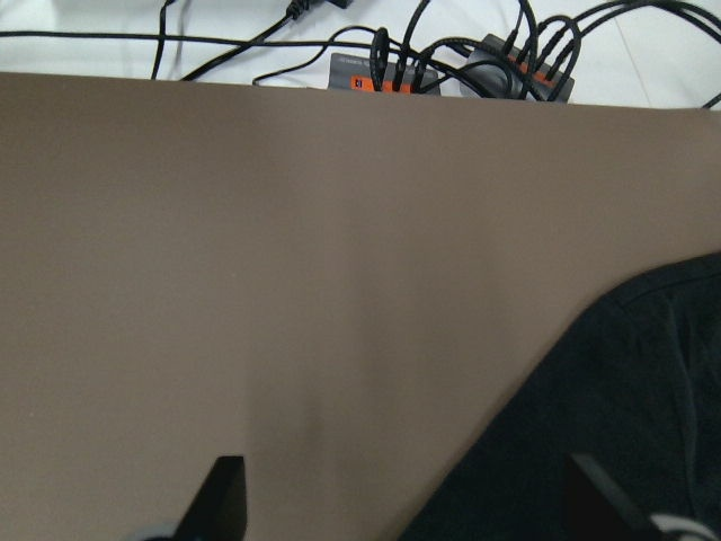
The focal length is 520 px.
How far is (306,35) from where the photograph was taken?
428mm

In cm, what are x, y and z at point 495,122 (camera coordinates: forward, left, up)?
(35.1, -9.0, 10.1)

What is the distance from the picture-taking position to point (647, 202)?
0.347 metres

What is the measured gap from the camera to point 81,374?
0.239 metres

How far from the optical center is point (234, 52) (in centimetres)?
40.3

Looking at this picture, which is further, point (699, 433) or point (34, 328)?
point (699, 433)

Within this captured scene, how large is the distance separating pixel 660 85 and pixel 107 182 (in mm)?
479

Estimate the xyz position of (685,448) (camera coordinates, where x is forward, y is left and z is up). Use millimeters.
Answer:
(274, -170, -92)

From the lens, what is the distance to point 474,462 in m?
0.250

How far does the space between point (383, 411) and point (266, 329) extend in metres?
0.071

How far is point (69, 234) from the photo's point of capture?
0.267 m

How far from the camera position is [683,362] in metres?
0.296

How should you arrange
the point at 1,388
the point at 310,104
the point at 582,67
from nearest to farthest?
1. the point at 1,388
2. the point at 310,104
3. the point at 582,67

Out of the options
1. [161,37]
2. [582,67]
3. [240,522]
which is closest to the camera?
[240,522]

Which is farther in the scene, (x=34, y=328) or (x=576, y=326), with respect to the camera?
(x=576, y=326)

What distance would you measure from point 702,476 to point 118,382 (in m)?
0.293

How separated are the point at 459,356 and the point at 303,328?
0.083 meters

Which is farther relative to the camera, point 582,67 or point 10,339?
point 582,67

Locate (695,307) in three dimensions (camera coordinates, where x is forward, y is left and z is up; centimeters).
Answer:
(31.2, -20.0, -2.0)

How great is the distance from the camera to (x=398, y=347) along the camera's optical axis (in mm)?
273

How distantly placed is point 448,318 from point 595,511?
169mm

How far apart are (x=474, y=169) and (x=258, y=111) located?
13.9cm

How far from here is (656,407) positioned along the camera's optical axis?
28.0cm
